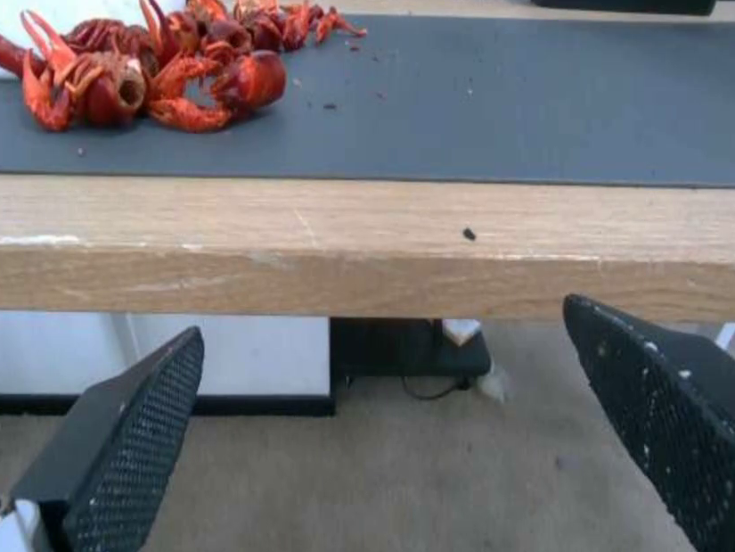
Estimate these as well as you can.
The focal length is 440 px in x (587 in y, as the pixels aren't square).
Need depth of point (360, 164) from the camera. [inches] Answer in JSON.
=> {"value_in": 7.9}
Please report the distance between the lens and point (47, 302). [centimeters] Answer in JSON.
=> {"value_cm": 15.2}
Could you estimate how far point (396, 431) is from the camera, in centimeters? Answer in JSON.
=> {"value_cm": 107.0}
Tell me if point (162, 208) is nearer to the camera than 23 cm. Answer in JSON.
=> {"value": true}
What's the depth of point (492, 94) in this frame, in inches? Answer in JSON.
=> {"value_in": 11.5}
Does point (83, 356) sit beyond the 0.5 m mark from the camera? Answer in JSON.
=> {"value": true}
